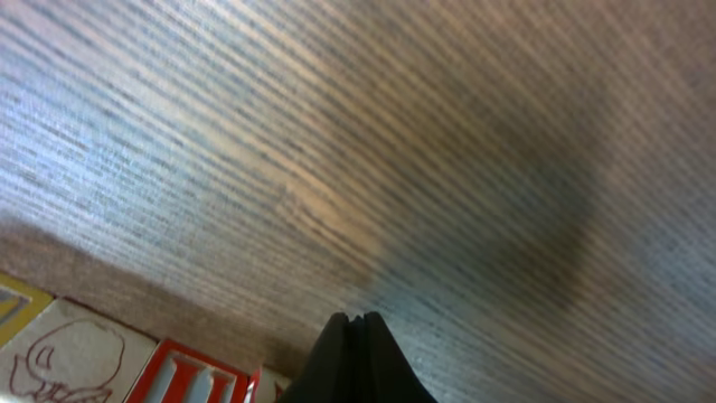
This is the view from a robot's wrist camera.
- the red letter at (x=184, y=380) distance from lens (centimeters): 10.7
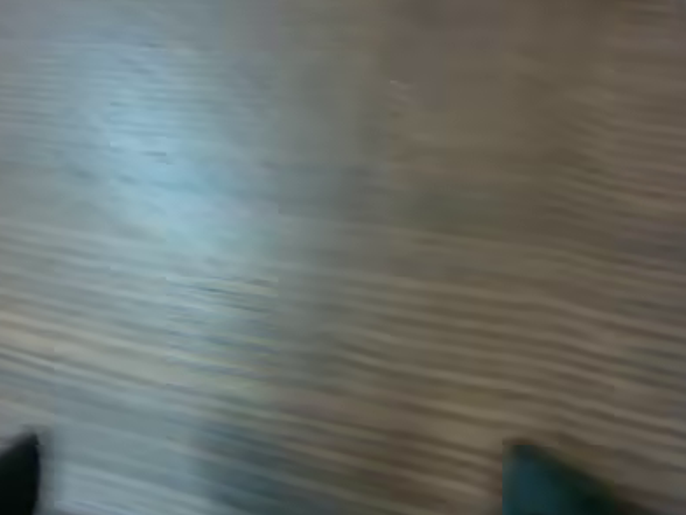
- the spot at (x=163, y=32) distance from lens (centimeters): 13.2
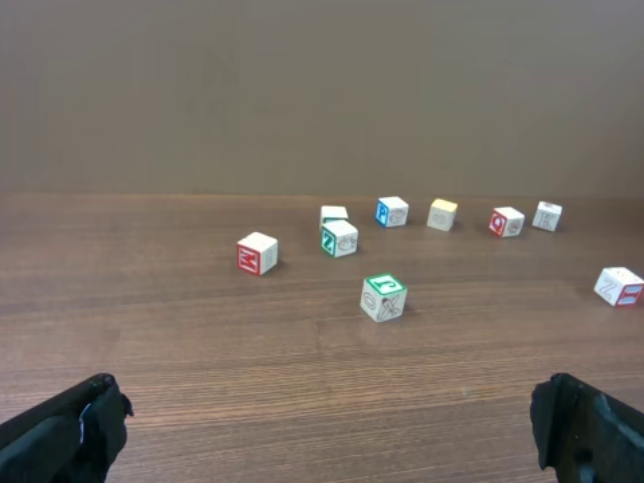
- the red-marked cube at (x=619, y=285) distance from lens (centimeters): 43.7
